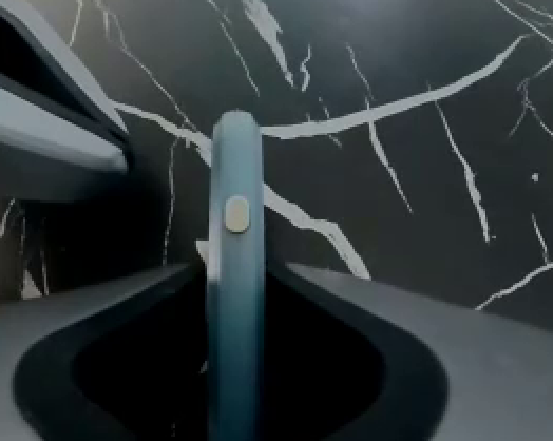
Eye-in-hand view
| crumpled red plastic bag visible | N |
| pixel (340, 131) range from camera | 139mm |
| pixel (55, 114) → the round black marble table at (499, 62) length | 216mm |
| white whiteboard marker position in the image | Not in the image |
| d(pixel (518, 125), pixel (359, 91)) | 83mm |
